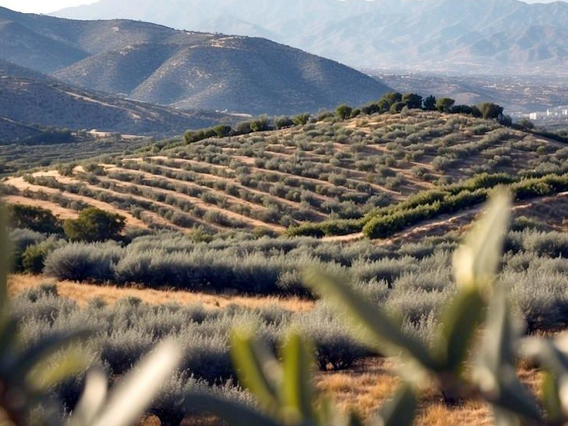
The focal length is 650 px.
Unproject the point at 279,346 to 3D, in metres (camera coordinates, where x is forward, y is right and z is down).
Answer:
(6.48, -0.04, 1.31)

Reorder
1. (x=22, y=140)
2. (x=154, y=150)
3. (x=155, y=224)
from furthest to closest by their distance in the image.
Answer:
(x=22, y=140) > (x=154, y=150) > (x=155, y=224)

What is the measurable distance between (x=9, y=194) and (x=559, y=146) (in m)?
25.9

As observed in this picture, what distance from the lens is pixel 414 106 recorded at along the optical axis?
41.2 m

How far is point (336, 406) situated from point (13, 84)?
8472cm

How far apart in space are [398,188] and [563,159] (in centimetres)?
943

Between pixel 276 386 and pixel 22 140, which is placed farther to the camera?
pixel 22 140

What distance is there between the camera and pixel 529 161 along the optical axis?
2985cm

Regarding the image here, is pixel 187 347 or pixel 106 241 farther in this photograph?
pixel 106 241

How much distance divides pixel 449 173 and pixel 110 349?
23.7 meters

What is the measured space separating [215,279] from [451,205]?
9673mm

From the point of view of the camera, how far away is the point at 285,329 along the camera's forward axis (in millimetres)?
7177

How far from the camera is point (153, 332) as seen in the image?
7395mm

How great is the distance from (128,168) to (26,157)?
20.2 m

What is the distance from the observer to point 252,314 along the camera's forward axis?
811 centimetres

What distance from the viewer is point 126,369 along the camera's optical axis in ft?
21.3

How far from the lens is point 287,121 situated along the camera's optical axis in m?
41.6

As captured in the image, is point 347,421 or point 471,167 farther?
point 471,167

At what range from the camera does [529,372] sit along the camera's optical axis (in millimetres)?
6164

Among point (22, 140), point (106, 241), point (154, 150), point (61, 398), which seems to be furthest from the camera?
point (22, 140)

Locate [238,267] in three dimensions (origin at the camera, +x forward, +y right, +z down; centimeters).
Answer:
(1185, -80, 98)

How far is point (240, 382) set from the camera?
615 cm

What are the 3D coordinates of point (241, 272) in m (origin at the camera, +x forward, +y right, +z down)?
(11.77, -0.76, 1.07)
